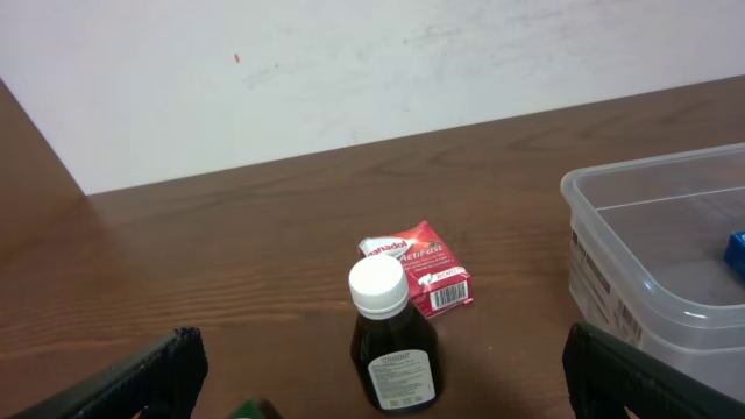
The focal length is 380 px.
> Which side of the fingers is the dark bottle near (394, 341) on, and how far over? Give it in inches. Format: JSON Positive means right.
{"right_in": 0.4}
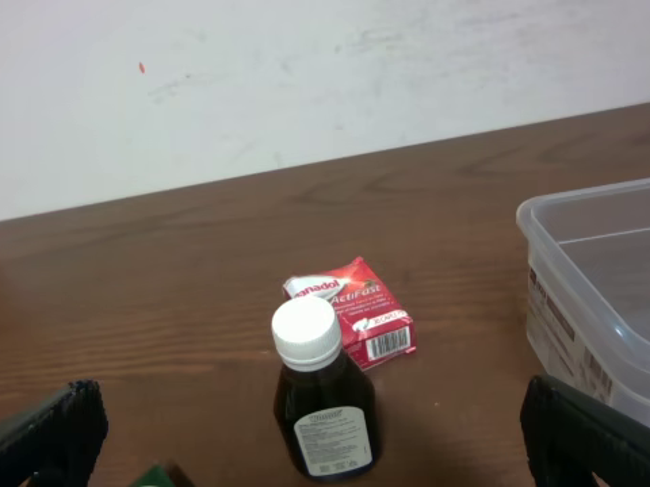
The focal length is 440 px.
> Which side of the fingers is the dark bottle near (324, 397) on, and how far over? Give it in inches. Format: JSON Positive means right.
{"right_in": 0.4}
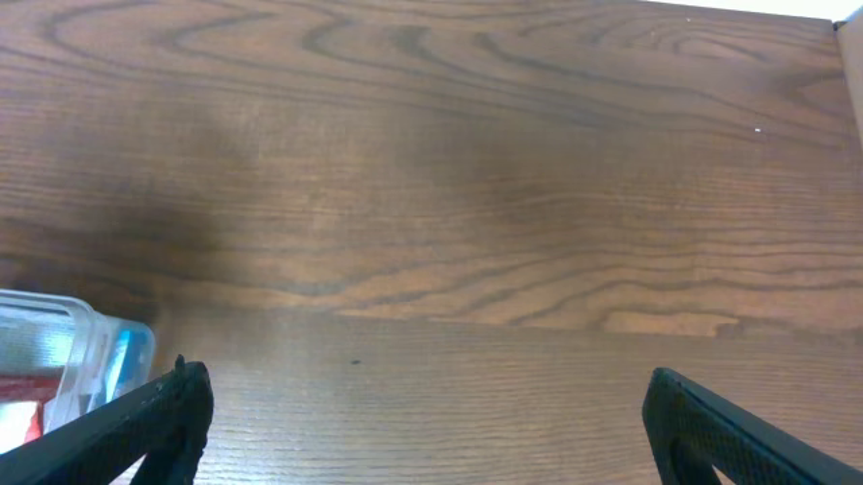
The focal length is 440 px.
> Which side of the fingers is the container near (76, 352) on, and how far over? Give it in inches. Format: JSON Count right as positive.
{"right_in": -8.8}
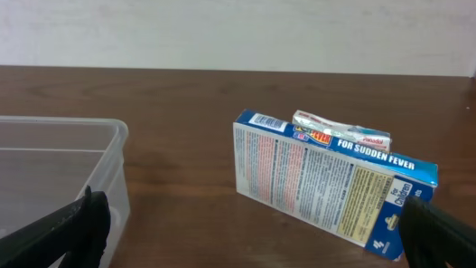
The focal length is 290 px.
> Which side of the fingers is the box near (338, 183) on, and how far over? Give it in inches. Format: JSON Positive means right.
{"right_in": 2.8}
